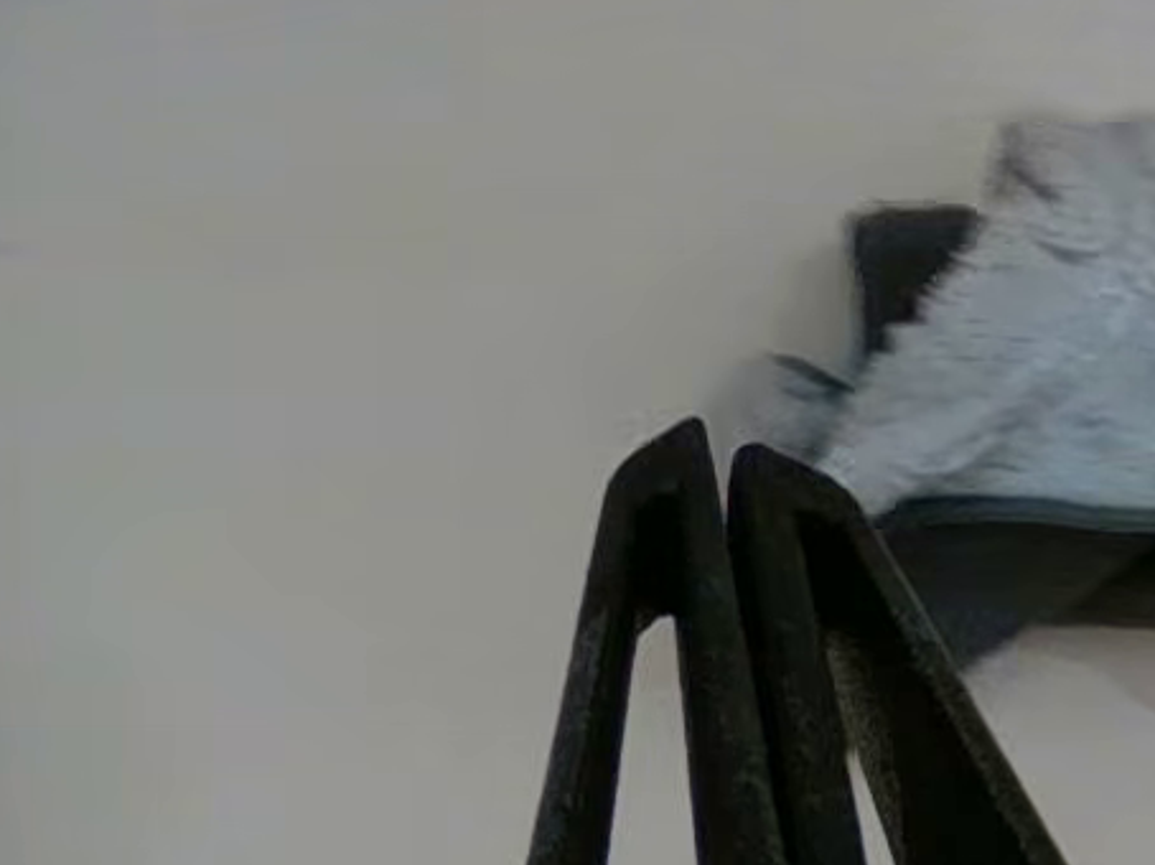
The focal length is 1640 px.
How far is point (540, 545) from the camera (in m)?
0.308
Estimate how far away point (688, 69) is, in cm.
34.2
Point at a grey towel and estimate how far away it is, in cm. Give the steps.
Pixel: (1079, 418)
Opposite edges: (1068, 616), (1101, 123)
Size in the image = √((1101 − 1068)² + (616 − 123)²) = 494 px
Real size ≈ 8.6 cm
Depth = focal length × real size ÷ size in the image = 1640 × 8.6 ÷ 494 = 28.6 cm
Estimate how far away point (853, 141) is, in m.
0.340
